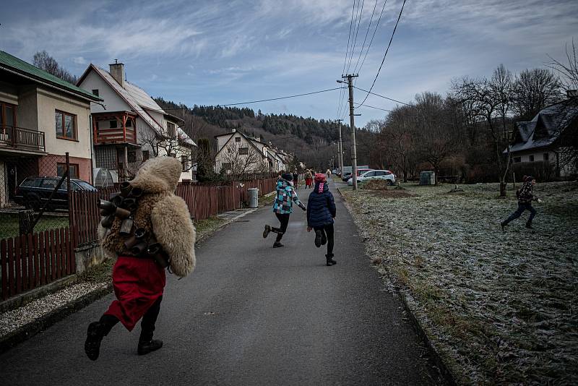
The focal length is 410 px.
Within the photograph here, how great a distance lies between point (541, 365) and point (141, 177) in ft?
12.6

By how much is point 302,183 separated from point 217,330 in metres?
58.4

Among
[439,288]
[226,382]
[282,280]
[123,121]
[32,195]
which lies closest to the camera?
[226,382]

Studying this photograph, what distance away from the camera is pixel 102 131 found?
36719mm

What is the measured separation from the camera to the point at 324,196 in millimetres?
8055

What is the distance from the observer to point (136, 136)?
37.9m

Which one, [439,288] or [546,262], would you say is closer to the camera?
[439,288]

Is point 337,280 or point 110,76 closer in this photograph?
point 337,280

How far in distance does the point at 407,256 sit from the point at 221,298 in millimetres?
4001

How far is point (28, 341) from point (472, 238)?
9024mm

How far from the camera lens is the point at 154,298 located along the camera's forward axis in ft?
12.3

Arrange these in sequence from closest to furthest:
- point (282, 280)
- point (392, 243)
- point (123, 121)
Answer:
point (282, 280) < point (392, 243) < point (123, 121)

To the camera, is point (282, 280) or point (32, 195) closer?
point (282, 280)

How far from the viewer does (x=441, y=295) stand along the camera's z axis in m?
5.36

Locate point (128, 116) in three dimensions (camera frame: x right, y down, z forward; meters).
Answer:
(-14.42, -6.87, 36.84)

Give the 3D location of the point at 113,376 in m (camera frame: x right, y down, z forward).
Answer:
(-1.52, 1.59, 3.54)

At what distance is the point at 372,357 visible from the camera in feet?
12.4

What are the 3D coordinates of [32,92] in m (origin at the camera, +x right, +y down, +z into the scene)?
(-12.72, -5.01, 20.31)

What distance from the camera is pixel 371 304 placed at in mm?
5355

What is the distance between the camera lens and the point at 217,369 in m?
3.63

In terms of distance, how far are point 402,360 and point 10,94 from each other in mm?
22490

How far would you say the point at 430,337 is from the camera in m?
4.00

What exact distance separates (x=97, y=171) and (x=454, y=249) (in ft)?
87.5
